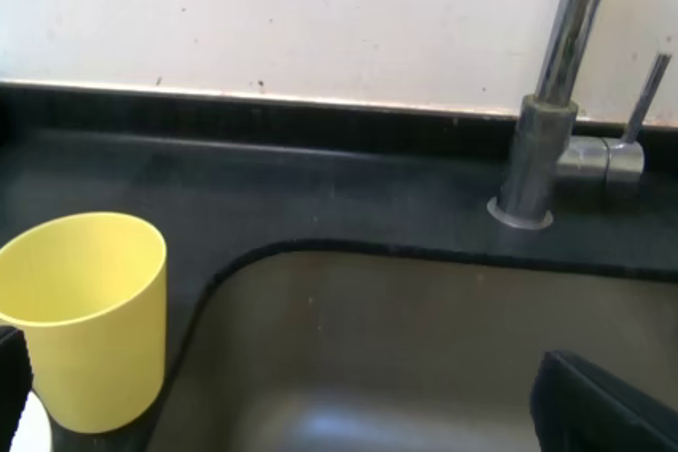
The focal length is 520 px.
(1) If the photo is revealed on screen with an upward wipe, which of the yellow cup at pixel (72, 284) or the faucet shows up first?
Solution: the yellow cup
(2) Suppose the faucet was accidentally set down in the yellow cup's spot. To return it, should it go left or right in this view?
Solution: right
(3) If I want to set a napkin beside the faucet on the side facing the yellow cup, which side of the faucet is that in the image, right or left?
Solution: left
